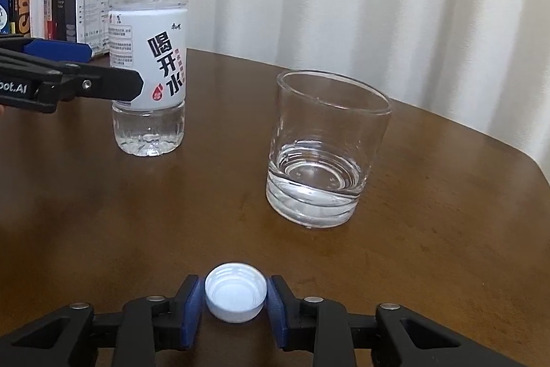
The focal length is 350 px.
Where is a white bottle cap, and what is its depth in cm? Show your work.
Position in the image: (236, 291)
Opposite edges: (235, 262), (235, 323)
Size in the image = 323 - 262 = 61 px
Physical size ≈ 2.5 cm
Distance = focal length · physical size / size in the image = 350 · 2.5 / 61 = 14.3 cm
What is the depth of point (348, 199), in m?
0.209
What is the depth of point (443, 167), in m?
0.312
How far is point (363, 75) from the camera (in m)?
0.528
